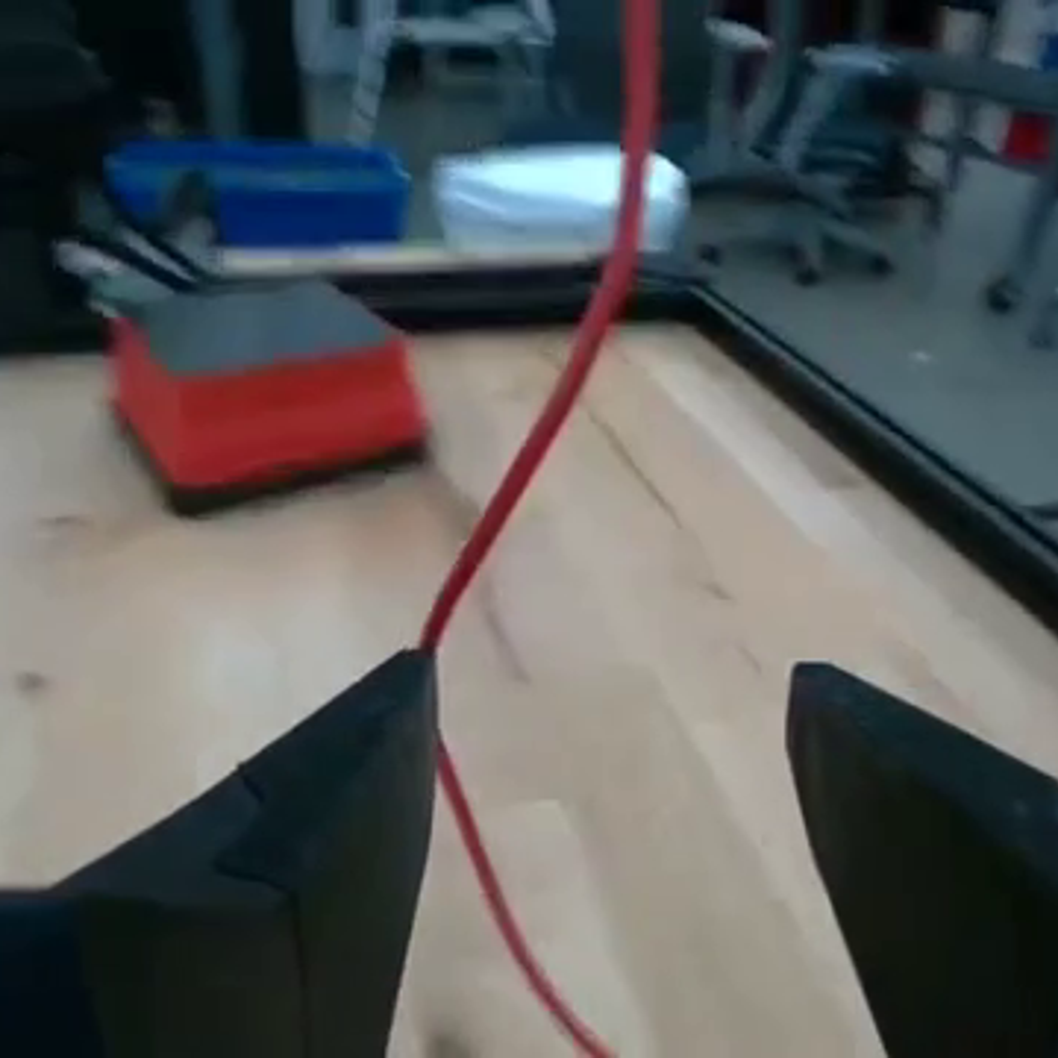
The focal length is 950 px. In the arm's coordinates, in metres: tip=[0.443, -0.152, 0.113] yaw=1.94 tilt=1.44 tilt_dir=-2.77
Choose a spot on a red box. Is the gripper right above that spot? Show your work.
Red box: pixel (263, 383)
Going straight down, the gripper lands: below the image
Gap right in the image: about -0.110 m
Gap up in the image: about 0.253 m
Image right, in the arm's axes = (cos(yaw), sin(yaw)) = (cos(1.94), sin(1.94)) = (-0.361, 0.933)
Image up, in the arm's axes = (-sin(yaw), cos(yaw)) = (-0.933, -0.361)
Move = gap right * image right + gap up * image up = -0.110 * (-0.361, 0.933) + 0.253 * (-0.933, -0.361) = (-0.196, -0.194) m
Target = tip + move = (0.443, -0.152) + (-0.196, -0.194) = (0.247, -0.346) m
Length of the move = sqrt((-0.196)^2 + (-0.194)^2) = 0.276 m
Lined up (within 0.02 m)? 0.276 >= 0.02, so no
